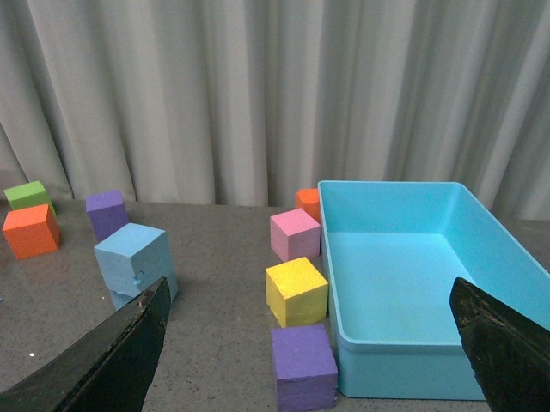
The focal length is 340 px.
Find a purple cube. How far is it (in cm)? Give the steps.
Location: (304, 364)
Endpoints: (274, 371), (335, 365)
Apparent size = √((335 − 274)² + (371 − 365)²) = 61 px
Actual size ≈ 5.7 cm
Depth = focal length × actual size ÷ apparent size = 340 × 5.7 ÷ 61 = 31.8 cm
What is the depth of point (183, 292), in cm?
49.1
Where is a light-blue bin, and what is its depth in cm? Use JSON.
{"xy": [400, 239], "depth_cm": 60.0}
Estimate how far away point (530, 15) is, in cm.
54.3
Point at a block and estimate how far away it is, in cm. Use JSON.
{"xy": [296, 289], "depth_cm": 40.4}
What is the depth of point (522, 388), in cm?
7.4
